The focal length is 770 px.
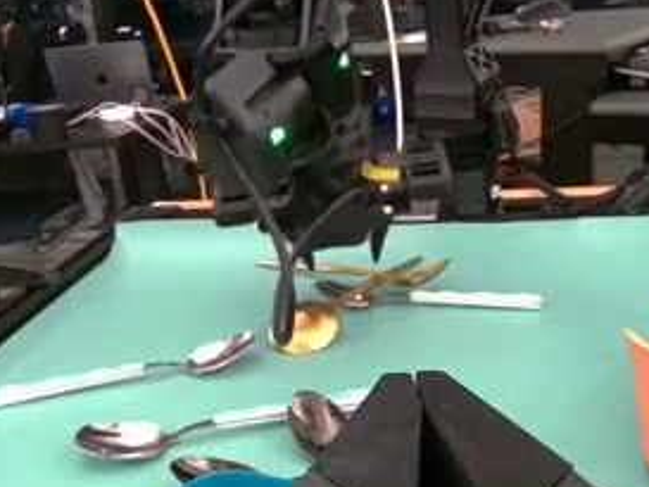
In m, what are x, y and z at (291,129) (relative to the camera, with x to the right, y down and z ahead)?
(-0.021, -0.072, 0.490)

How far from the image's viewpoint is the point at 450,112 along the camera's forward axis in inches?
27.99

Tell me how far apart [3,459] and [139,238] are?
0.38 meters

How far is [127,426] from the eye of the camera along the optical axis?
1.463 ft

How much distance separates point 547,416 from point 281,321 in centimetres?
19.7

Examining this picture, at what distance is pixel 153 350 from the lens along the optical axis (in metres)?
0.57

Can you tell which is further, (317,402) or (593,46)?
(593,46)

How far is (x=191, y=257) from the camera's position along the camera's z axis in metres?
0.76

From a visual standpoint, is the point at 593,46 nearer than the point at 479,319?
No

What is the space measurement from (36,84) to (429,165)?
99.57 inches

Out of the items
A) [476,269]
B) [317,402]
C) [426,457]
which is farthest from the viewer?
[476,269]

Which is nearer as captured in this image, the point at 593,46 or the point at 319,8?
the point at 319,8

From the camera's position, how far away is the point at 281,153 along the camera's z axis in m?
0.49

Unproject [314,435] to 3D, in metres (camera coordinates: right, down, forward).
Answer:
(-0.005, 0.107, 0.423)

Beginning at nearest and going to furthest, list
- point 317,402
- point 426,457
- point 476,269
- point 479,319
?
point 426,457 → point 317,402 → point 479,319 → point 476,269

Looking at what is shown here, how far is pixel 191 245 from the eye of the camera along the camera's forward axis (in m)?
0.78

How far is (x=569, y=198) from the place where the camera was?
808 mm

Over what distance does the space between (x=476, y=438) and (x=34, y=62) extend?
10.118 feet

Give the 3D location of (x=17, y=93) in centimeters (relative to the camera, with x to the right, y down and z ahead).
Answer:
(-109.1, -53.1, 276.8)

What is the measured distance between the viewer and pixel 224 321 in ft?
1.99

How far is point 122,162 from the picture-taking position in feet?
6.67

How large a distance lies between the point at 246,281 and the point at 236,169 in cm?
19.1

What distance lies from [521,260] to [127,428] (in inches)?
14.78
